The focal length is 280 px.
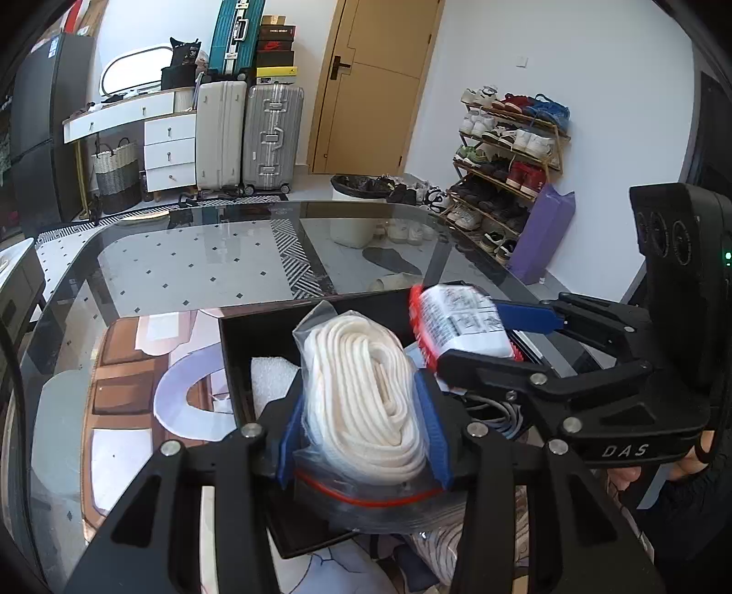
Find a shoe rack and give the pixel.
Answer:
(508, 151)

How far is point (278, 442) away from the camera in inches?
2.90

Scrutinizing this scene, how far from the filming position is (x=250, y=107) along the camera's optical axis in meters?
1.254

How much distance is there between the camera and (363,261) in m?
0.373

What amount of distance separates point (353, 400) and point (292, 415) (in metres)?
0.025

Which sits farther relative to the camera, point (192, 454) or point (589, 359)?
point (589, 359)

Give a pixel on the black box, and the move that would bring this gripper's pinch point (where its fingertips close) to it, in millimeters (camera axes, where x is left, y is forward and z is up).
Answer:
(247, 338), offset (64, 14, 16)

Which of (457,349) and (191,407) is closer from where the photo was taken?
(457,349)

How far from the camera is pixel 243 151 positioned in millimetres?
1450

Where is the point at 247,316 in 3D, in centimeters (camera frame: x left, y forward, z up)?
(6.2, 13.9, -0.7)

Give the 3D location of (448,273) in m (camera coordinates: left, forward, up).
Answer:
(-0.118, 0.386, 0.044)

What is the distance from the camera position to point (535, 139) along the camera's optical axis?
3.425 feet

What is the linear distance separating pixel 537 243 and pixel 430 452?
1.458m

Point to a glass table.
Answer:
(192, 260)

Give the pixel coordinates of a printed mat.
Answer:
[119,411]

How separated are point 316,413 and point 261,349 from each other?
76 mm

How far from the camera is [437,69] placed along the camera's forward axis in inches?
68.53

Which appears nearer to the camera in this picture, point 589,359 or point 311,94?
point 589,359

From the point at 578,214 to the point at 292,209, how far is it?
1.501 m

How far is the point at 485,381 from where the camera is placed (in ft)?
0.357

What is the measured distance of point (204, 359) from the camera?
194mm
